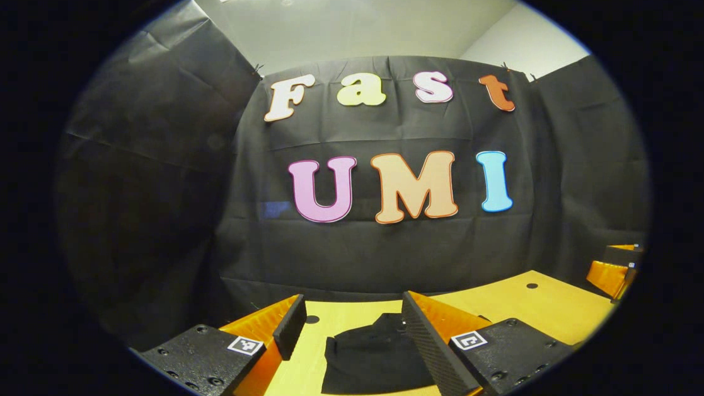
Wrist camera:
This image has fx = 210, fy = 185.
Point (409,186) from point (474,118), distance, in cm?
About 48.1 centimetres, straight-line.
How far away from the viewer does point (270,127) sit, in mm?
It's about 898 millimetres away.
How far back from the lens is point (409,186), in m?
About 0.764 metres from the camera.
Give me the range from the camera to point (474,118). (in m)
Estimated at 0.703 metres.
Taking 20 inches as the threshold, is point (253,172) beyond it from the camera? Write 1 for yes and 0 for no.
1
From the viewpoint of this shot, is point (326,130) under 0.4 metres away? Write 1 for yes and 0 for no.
0
